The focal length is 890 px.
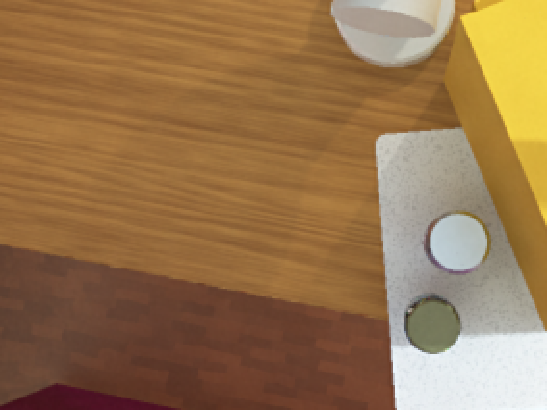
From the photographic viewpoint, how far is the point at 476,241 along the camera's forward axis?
2.986 feet

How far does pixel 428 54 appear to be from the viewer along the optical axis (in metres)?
1.03

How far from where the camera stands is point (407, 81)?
3.445ft

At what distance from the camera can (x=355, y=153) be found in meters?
1.05

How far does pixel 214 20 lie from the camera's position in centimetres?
108.6

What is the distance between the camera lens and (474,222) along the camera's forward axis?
2.989 feet

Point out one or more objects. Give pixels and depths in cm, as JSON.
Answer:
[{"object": "can", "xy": [457, 241], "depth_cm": 91.3}, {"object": "jar", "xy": [432, 324], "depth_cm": 93.0}]

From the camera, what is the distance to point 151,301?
2.05 meters

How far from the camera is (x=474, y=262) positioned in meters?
0.91
